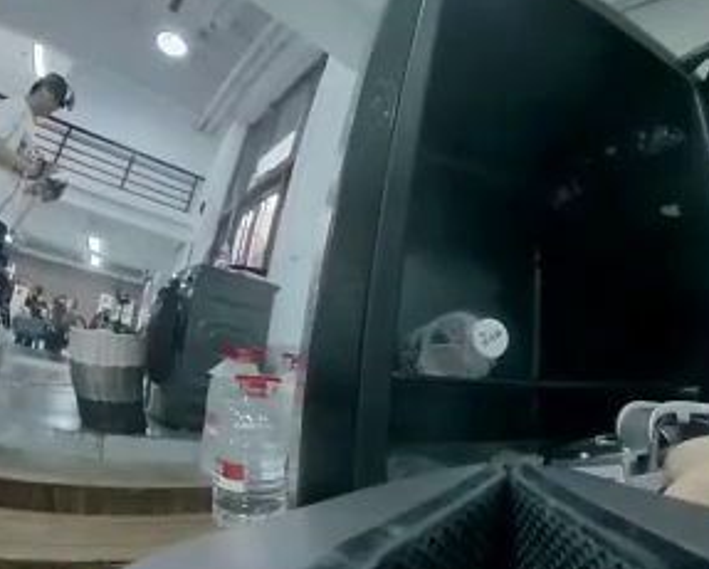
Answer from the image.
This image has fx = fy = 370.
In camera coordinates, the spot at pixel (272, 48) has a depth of 536.3 centimeters.
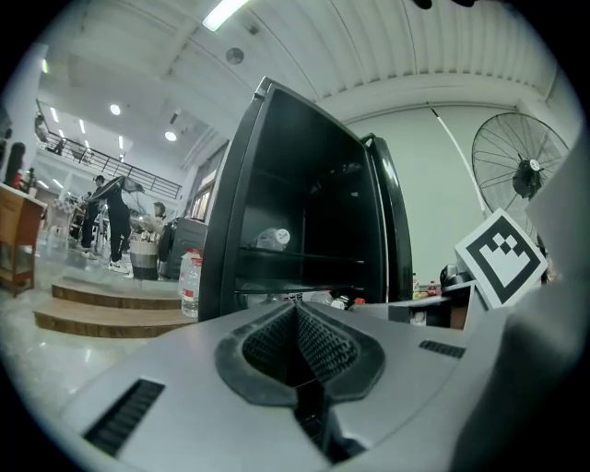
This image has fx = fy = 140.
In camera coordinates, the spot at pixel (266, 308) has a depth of 9.8 centimeters.
